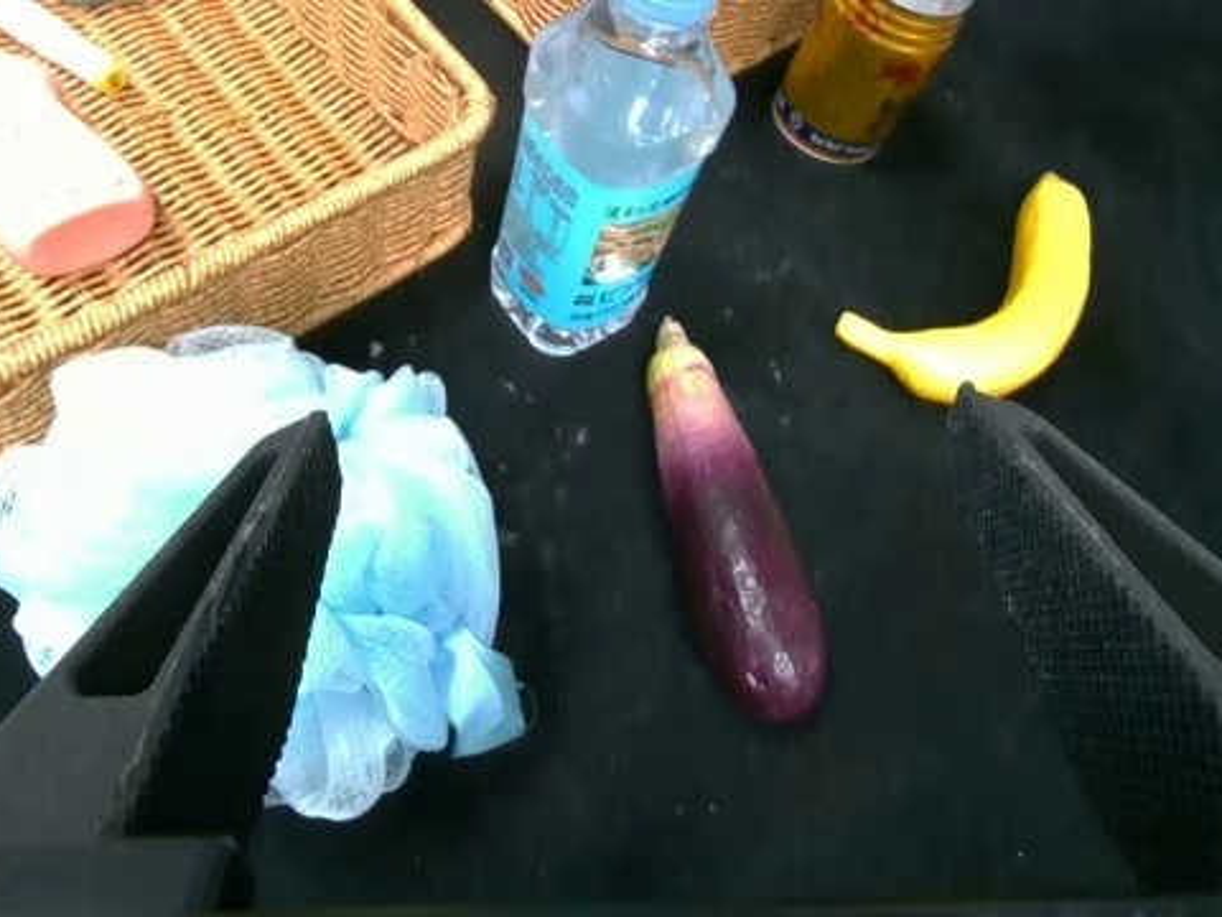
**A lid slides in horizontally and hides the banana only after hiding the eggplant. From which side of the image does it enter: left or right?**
left

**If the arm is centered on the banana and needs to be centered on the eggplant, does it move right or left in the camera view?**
left

